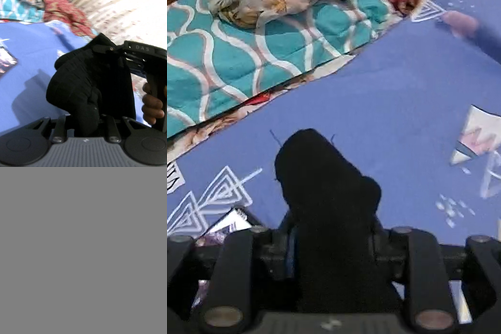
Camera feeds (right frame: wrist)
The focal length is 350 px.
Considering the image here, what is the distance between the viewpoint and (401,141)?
31.3 centimetres

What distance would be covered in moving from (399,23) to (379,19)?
3.1 cm

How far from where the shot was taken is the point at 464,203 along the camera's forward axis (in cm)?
24.9

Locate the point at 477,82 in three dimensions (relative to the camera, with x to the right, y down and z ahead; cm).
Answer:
(15.0, -8.5, 34.3)

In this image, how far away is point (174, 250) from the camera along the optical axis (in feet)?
0.264

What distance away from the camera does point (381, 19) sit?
0.463m

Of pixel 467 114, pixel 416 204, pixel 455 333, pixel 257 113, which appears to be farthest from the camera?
pixel 257 113

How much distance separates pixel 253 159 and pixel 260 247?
25.6 cm

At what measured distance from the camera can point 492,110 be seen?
12.16 inches

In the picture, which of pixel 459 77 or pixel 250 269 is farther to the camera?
pixel 459 77

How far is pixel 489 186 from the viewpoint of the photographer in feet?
0.830

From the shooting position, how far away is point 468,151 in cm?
28.2

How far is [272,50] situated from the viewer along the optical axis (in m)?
0.427

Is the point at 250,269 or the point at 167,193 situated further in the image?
the point at 167,193

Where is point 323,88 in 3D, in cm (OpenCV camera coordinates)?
(-1.2, -8.9, 40.0)

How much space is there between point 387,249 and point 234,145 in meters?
0.296

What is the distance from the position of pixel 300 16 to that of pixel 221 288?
16.77 inches

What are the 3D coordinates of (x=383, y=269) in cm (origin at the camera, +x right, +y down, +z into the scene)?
(1.3, 2.7, 9.0)

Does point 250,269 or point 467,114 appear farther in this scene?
point 467,114

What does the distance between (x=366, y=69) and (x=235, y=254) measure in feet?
1.176

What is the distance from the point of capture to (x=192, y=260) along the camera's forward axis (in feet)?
0.270

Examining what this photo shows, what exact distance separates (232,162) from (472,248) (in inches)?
11.53

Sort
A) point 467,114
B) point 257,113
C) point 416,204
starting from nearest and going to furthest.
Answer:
point 416,204 < point 467,114 < point 257,113
